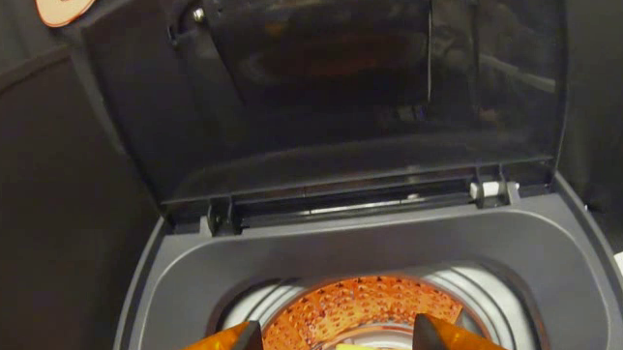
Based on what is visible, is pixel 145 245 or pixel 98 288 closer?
pixel 98 288

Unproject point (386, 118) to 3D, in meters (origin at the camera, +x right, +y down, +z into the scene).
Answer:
(0.059, -0.052, 0.239)

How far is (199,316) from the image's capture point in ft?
0.818

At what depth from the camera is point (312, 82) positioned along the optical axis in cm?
22.4

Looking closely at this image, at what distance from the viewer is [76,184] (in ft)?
0.727

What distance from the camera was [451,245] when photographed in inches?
9.10

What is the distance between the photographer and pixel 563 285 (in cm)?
16.4

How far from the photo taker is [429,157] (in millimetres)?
253

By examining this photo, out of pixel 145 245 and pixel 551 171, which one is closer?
pixel 551 171

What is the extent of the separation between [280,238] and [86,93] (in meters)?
0.259

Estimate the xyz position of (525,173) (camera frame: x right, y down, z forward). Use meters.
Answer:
(0.188, -0.005, 0.228)

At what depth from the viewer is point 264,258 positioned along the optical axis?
0.861 ft

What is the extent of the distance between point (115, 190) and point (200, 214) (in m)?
0.092

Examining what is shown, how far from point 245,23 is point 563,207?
301 mm

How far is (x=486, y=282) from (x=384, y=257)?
96 mm

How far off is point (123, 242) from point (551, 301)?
0.379 meters

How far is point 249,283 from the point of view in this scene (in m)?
0.283

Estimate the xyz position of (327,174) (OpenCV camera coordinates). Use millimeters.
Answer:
(14, -1, 270)

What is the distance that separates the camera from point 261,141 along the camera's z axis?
10.18 inches

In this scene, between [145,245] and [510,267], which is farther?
[145,245]

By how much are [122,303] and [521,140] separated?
0.400 metres
